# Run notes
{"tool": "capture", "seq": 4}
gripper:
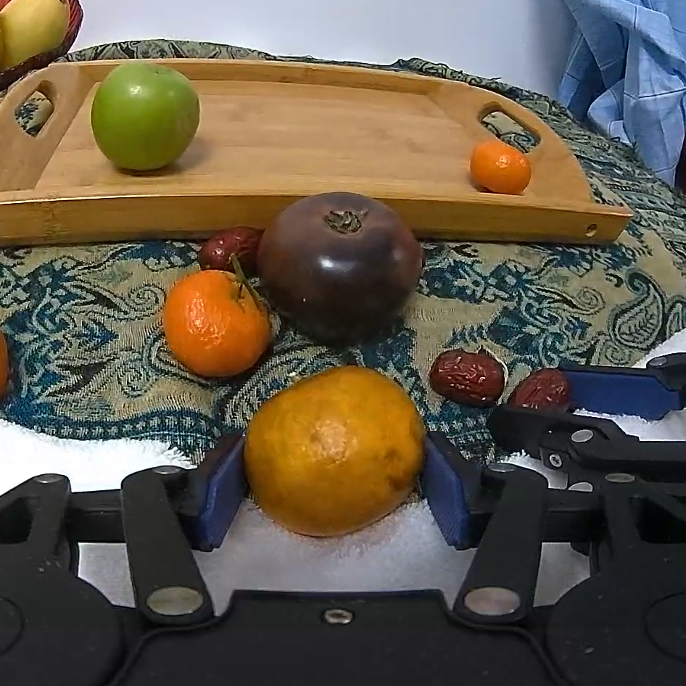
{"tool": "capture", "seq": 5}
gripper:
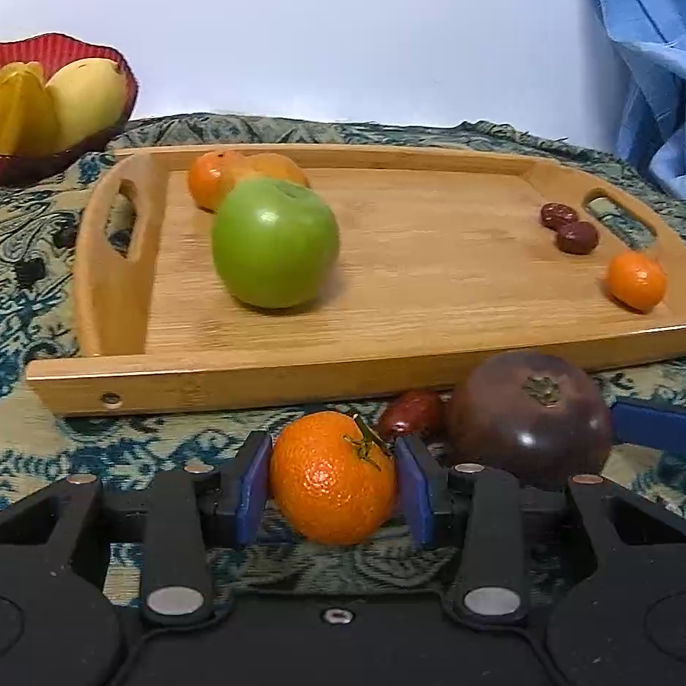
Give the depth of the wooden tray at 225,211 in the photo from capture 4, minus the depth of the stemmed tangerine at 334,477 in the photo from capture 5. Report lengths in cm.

11.1cm.

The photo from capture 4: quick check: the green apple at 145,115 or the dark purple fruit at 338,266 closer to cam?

The dark purple fruit.

